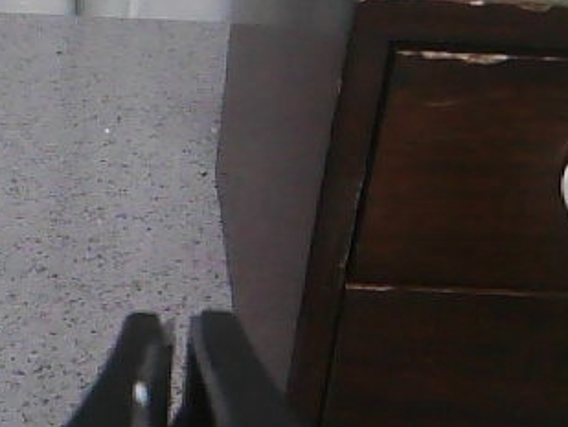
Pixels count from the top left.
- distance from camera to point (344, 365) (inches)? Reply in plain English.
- From where the picture was taken, point (344, 365) is about 12.2 in away.
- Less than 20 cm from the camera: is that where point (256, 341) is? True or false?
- False
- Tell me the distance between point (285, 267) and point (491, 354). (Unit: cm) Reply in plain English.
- The vector from point (285, 267) to point (491, 354) has a length of 7.2 cm.
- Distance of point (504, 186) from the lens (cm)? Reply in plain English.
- From the viewpoint of this photo, point (504, 186) is 27.9 cm away.
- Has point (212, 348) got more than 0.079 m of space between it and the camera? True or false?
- True
